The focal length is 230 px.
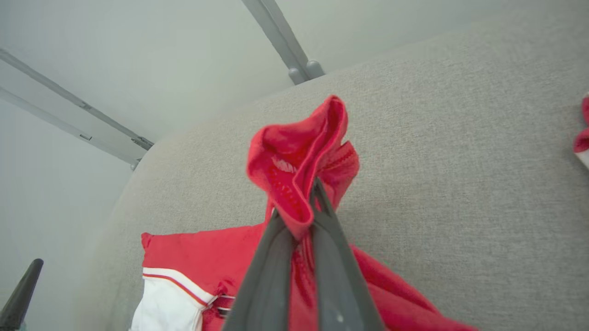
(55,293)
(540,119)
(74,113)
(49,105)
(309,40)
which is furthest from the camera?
(74,113)

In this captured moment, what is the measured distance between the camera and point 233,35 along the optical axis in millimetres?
658

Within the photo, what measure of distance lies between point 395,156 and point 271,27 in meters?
0.56

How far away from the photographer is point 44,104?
35.31 inches

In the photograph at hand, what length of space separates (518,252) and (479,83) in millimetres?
173

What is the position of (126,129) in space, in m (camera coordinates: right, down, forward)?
(-0.901, -0.185, 1.199)

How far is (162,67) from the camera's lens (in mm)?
808

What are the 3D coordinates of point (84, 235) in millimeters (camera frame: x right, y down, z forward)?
(-822, 279, 856)

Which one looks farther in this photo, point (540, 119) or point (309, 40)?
point (309, 40)

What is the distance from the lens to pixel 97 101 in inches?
40.96

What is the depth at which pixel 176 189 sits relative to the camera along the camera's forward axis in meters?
0.44

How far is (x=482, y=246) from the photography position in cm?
16.7

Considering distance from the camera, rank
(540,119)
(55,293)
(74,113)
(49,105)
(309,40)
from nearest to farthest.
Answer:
(540,119)
(309,40)
(55,293)
(49,105)
(74,113)

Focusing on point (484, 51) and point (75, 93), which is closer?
point (484, 51)

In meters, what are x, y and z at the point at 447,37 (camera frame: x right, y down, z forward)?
(0.215, -0.178, 0.308)

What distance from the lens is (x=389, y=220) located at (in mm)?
209

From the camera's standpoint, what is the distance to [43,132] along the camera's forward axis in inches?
30.86

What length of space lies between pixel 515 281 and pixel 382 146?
0.508 ft

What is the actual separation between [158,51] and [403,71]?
79.4cm

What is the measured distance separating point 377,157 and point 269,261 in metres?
0.21

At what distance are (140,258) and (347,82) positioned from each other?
46.0 cm

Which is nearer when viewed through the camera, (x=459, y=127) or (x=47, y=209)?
(x=459, y=127)

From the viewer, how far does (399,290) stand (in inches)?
6.90
